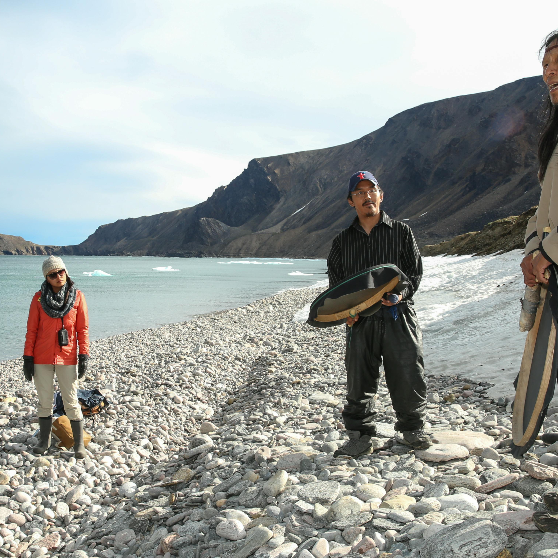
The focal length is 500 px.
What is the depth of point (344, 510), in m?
3.17
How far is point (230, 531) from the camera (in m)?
3.31
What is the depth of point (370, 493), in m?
3.42
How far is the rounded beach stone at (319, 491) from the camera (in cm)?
351.6
